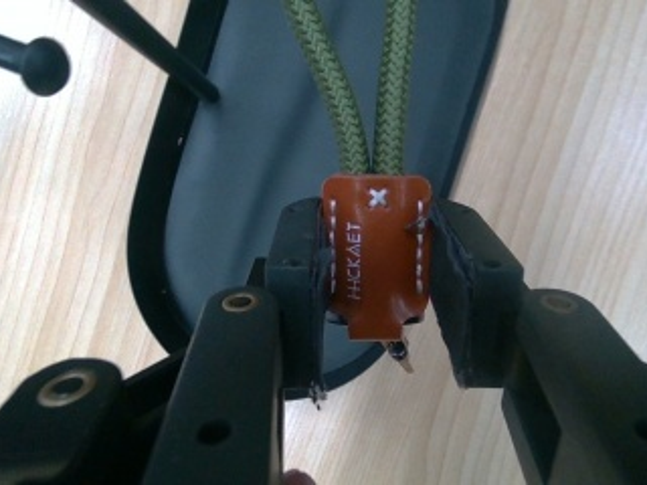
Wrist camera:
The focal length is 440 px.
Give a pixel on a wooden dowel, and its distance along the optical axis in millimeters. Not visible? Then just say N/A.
N/A
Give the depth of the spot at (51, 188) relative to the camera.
267 mm
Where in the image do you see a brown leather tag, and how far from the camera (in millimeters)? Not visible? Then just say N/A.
(375, 259), 101 mm
